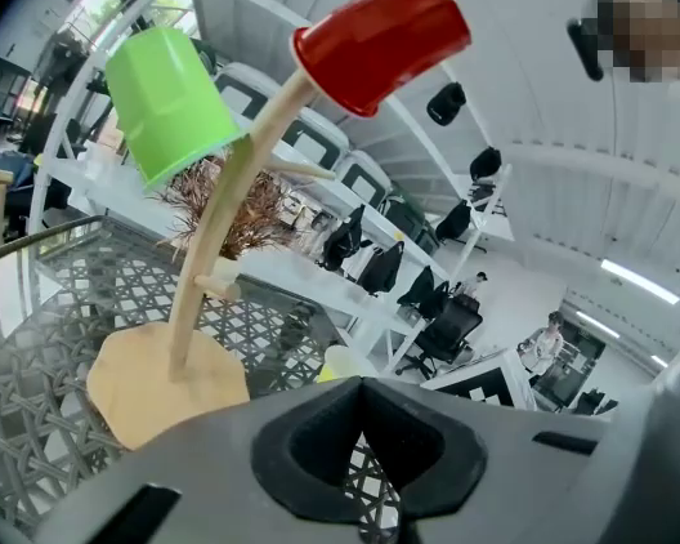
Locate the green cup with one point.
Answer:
(170, 103)

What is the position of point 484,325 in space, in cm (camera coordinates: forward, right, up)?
(315.1, 284.8, -103.6)

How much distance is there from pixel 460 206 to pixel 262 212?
96.5 cm

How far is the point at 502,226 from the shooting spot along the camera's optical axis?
297.5cm

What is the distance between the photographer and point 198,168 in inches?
9.85

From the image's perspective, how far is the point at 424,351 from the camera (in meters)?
1.753

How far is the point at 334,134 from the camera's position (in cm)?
71.4

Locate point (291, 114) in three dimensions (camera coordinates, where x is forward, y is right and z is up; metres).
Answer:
(0.111, -0.034, 0.106)

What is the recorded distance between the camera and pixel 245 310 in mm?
363

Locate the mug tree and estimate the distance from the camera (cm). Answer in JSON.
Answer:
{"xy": [218, 235], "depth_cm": 12.1}

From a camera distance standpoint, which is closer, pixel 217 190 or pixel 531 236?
pixel 217 190

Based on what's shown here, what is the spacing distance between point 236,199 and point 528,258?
15.347 feet

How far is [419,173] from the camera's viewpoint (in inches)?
39.87

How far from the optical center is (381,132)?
2.763 ft

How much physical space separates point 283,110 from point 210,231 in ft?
0.302

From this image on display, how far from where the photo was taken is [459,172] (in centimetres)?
129.1

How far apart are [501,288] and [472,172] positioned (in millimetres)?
3625

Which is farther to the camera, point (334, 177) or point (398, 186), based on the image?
point (398, 186)

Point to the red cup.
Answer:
(381,39)

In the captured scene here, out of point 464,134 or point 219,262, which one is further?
point 464,134
